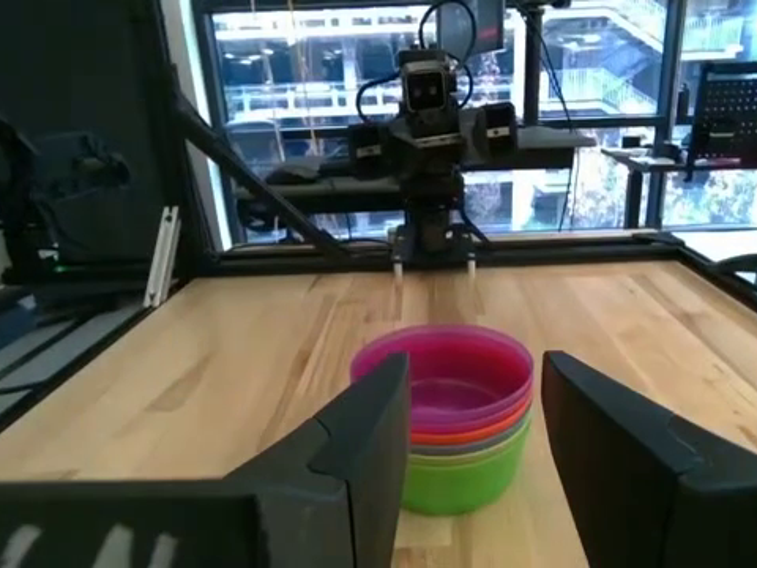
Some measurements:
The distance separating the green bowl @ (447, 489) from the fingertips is 8.8 in.
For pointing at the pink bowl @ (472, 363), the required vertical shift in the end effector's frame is down.
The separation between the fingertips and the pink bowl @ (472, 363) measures 10.8 in.
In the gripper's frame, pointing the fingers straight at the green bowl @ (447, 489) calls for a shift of 0.1 in left and 6.6 in down.
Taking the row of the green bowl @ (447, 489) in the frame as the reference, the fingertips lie above it.
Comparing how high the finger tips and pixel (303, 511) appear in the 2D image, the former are higher.
